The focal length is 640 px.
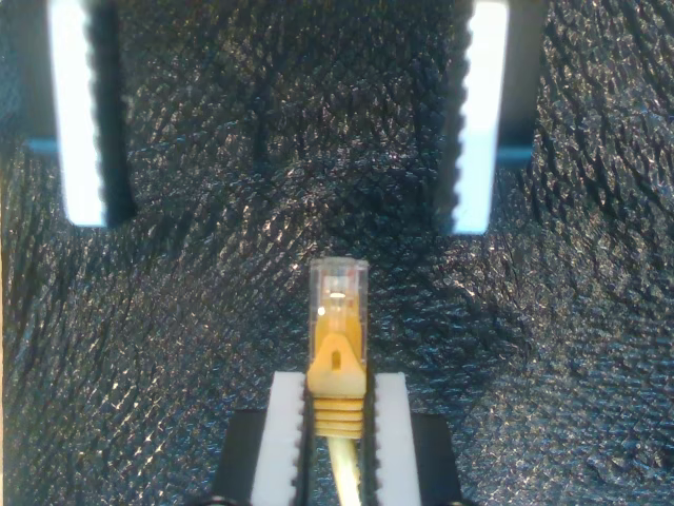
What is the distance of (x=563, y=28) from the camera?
1.161ft

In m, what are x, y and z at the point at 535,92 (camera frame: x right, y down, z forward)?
(0.105, -0.087, 0.355)

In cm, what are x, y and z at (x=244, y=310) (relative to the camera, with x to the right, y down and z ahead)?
(-5.8, 3.5, 37.5)

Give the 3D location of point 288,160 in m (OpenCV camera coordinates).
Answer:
(-0.033, -0.053, 0.375)

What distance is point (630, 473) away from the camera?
1.125 feet

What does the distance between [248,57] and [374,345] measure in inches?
7.29

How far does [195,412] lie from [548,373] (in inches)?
7.94

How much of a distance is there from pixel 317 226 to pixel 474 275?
0.094m

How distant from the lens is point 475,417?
355mm

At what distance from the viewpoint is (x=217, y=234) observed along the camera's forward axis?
14.93 inches

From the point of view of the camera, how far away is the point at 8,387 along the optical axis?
1.292ft

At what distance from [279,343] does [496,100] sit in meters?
0.184

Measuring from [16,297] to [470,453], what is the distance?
286mm

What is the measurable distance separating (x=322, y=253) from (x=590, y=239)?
148 millimetres

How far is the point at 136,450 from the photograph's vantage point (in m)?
0.382

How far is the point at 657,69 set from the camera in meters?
0.346

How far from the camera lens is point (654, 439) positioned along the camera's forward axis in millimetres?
342

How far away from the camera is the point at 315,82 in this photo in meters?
0.375
